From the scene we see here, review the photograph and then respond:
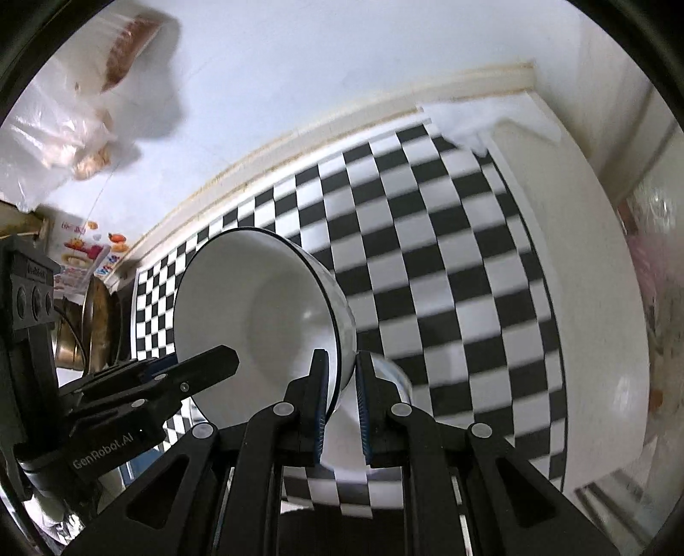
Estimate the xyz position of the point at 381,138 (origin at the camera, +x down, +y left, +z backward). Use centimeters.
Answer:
(-21.7, -5.9, -33.1)

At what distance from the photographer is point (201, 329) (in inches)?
6.03

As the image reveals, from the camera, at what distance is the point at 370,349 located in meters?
0.28

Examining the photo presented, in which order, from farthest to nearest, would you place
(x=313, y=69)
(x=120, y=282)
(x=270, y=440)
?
(x=120, y=282)
(x=313, y=69)
(x=270, y=440)

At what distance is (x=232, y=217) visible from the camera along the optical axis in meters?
0.43

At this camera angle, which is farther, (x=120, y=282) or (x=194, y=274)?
(x=120, y=282)

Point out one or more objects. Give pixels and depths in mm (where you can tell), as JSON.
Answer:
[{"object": "plain counter", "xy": [577, 278]}, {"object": "white cloth", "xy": [483, 124], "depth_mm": 264}]

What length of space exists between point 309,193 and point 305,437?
351 millimetres

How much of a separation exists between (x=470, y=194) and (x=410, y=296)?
0.14m

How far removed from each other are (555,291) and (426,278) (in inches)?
5.77

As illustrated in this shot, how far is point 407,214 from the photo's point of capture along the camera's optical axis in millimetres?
295

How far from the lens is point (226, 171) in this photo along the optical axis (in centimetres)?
41.5

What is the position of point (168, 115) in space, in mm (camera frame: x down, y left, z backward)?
(-257, 253, -261)

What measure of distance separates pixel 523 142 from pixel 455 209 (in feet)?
0.49

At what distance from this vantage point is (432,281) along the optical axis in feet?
0.88

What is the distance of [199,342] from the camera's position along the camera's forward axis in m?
0.15

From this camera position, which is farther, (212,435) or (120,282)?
(120,282)

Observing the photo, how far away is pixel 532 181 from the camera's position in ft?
0.76
